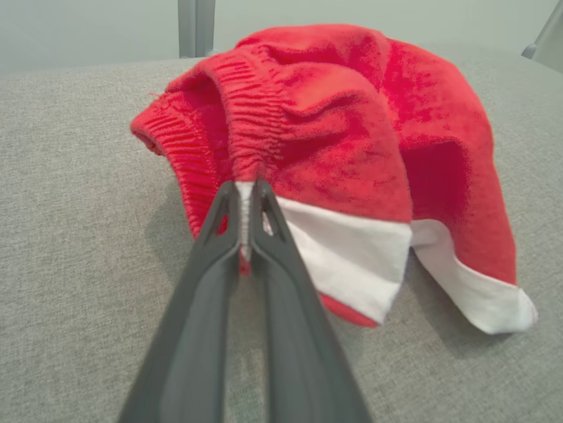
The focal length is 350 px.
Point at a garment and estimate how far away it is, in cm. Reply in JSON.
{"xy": [293, 95], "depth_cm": 11.9}
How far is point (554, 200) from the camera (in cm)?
23.9
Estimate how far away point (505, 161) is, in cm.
27.0
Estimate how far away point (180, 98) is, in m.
0.138
